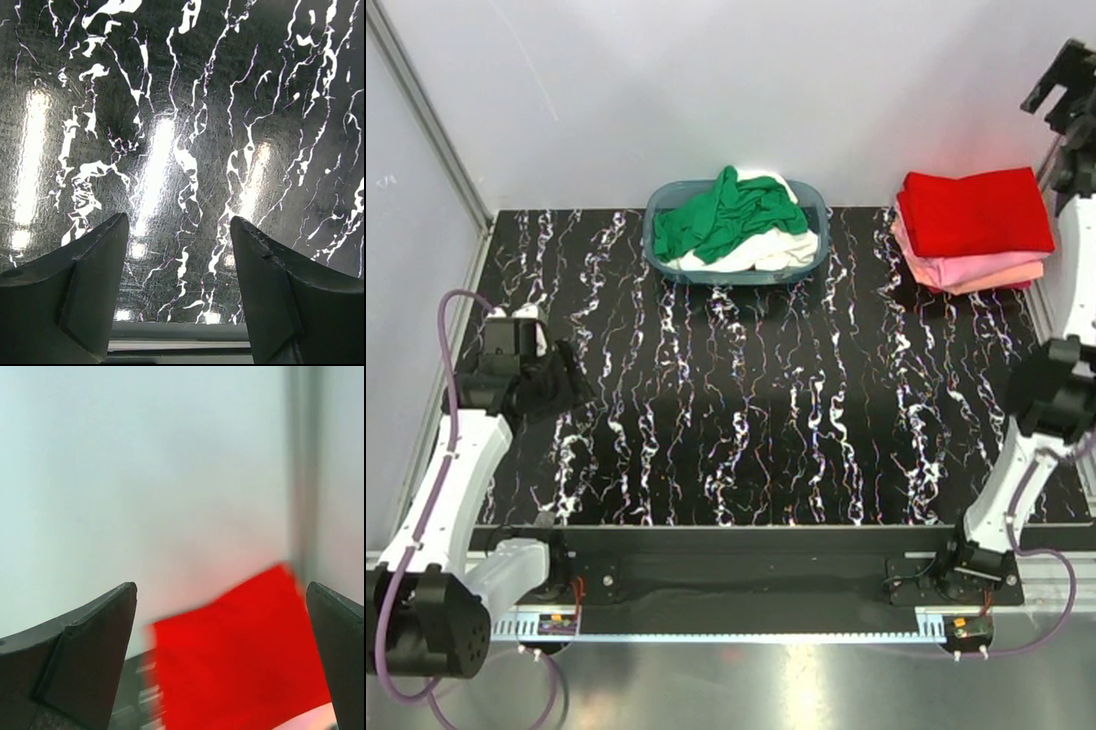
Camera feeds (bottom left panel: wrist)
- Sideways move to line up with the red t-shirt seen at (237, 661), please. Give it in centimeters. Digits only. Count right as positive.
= 2.0
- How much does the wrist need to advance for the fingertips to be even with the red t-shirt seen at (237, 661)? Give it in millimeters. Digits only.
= 73
